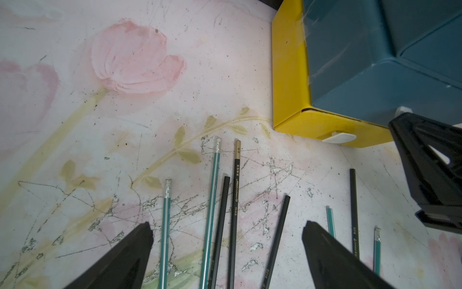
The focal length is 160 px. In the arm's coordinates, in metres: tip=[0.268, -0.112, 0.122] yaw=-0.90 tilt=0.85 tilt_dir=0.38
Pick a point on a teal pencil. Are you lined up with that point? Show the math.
Teal pencil: at (207, 240)
Going straight down, the gripper lands at: (199, 217)
Gap right in the image ≈ 0.009 m
Gap up in the image ≈ -0.022 m
Image right, in the arm's axes = (cos(yaw), sin(yaw)) = (cos(-0.90), sin(-0.90)) = (0.622, -0.783)
Image up, in the arm's axes = (-sin(yaw), cos(yaw)) = (0.783, 0.622)
Move = gap right * image right + gap up * image up = 0.009 * (0.622, -0.783) + (-0.022) * (0.783, 0.622) = (-0.012, -0.021) m
Goal = tip + move = (0.268, -0.112) + (-0.012, -0.021) = (0.256, -0.133) m
Length of the move = sqrt((-0.012)^2 + (-0.021)^2) = 0.024 m
Lined up (within 0.02 m)? 0.024 >= 0.02, so no
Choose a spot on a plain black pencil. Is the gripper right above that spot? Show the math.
Plain black pencil: at (214, 265)
Going straight down, the gripper lands at: (199, 217)
Gap right in the image ≈ 0.017 m
Gap up in the image ≈ -0.046 m
Image right, in the arm's axes = (cos(yaw), sin(yaw)) = (cos(-0.90), sin(-0.90)) = (0.622, -0.783)
Image up, in the arm's axes = (-sin(yaw), cos(yaw)) = (0.783, 0.622)
Move = gap right * image right + gap up * image up = 0.017 * (0.622, -0.783) + (-0.046) * (0.783, 0.622) = (-0.025, -0.042) m
Goal = tip + move = (0.268, -0.112) + (-0.025, -0.042) = (0.243, -0.154) m
Length of the move = sqrt((-0.025)^2 + (-0.042)^2) = 0.049 m
Lined up (within 0.02 m)? 0.049 >= 0.02, so no
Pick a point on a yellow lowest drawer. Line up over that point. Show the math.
Yellow lowest drawer: at (297, 118)
Going straight down, the gripper lands at: (199, 217)
Gap right in the image ≈ 0.108 m
Gap up in the image ≈ 0.107 m
Image right, in the arm's axes = (cos(yaw), sin(yaw)) = (cos(-0.90), sin(-0.90)) = (0.622, -0.783)
Image up, in the arm's axes = (-sin(yaw), cos(yaw)) = (0.783, 0.622)
Move = gap right * image right + gap up * image up = 0.108 * (0.622, -0.783) + 0.107 * (0.783, 0.622) = (0.151, -0.018) m
Goal = tip + move = (0.268, -0.112) + (0.151, -0.018) = (0.419, -0.130) m
Length of the move = sqrt(0.151^2 + (-0.018)^2) = 0.152 m
Lined up to begin with (within 0.02 m)? 0.152 >= 0.02, so no
